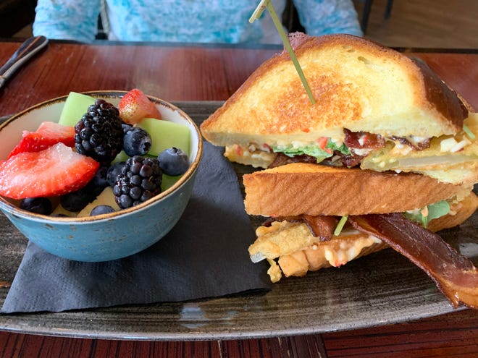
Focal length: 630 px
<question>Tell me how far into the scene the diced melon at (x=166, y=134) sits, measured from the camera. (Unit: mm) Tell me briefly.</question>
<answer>About 305 millimetres.</answer>
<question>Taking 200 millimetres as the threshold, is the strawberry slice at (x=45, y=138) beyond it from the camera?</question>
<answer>yes</answer>
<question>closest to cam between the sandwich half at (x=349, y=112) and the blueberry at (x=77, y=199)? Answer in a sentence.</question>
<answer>The nearer one is the blueberry.</answer>
